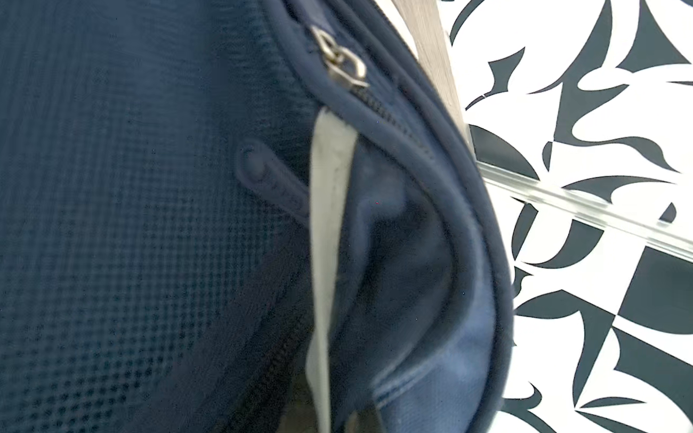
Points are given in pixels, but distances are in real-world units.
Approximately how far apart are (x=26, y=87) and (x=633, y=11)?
0.50 metres

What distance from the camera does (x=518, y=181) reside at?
766mm

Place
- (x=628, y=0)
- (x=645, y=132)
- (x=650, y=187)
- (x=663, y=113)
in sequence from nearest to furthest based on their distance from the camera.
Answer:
1. (x=628, y=0)
2. (x=663, y=113)
3. (x=645, y=132)
4. (x=650, y=187)

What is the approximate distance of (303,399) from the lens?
80 millimetres

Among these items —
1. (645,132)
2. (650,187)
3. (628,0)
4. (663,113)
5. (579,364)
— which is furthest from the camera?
(579,364)

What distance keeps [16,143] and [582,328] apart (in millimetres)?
786

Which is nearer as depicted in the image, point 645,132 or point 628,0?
point 628,0

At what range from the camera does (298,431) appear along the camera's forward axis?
7.2 centimetres

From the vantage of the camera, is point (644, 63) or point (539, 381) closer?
point (644, 63)

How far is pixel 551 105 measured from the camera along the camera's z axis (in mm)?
547

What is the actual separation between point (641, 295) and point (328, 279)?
2.497 feet

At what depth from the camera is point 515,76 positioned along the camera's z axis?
527 mm

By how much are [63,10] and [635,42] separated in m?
0.52

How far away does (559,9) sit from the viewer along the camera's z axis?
0.41 meters

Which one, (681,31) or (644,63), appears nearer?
(681,31)

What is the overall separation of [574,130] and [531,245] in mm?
246

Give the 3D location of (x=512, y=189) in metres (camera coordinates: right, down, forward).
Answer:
(0.347, -0.057, 0.775)

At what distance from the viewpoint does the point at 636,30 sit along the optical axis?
38.7 centimetres

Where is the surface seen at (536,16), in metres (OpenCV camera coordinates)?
(0.225, -0.225, 0.425)

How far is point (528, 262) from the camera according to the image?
28.85 inches

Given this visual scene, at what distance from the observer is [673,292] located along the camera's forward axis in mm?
633

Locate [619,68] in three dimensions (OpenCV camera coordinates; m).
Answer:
(0.326, -0.167, 0.437)
